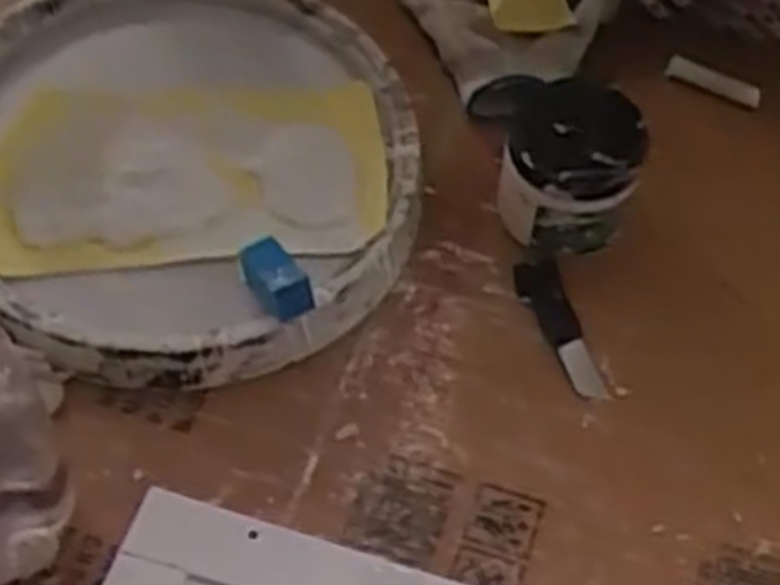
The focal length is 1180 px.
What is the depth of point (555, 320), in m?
0.717
